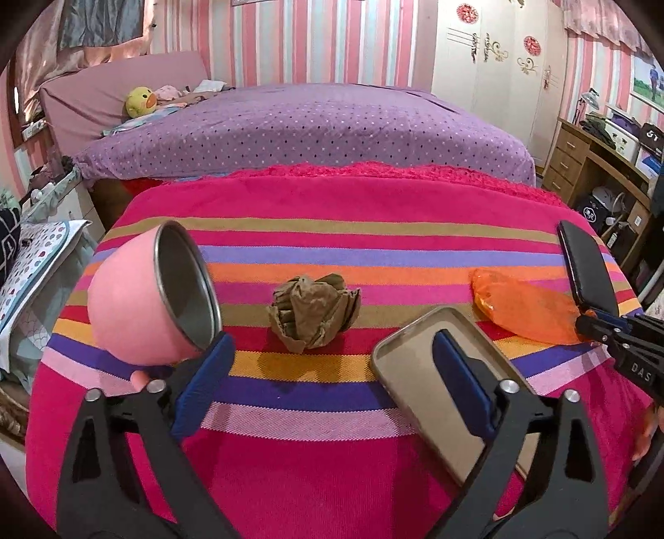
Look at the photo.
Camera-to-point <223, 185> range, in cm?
25.1 centimeters
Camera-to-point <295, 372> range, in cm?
13.7 centimeters
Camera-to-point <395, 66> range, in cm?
198.7 centimeters
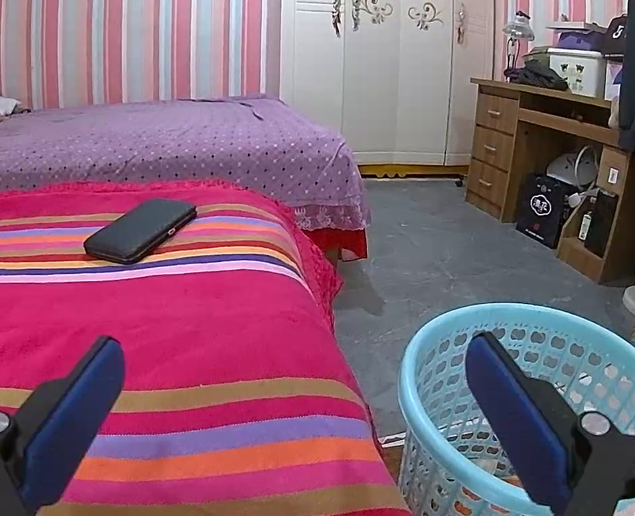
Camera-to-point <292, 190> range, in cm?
121.3 centimeters
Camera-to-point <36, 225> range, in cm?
47.5 centimeters
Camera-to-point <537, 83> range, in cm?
178.5 centimeters
